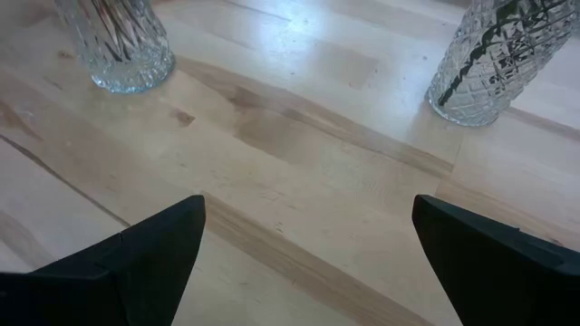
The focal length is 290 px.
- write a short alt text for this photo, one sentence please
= two patterned clear glass vases with stems in them stand on a light wooden surface, with black gripper fingers in front.
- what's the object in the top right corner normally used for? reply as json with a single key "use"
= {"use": "holding cut flowers or stems in water"}
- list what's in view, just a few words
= two clear glass vases, plant stems, wooden surface, black gripper fingers
- From where this photo was taken, how far away is the point at (484, 62)? (Unit: cm) Leave out the unit.
= 17.9
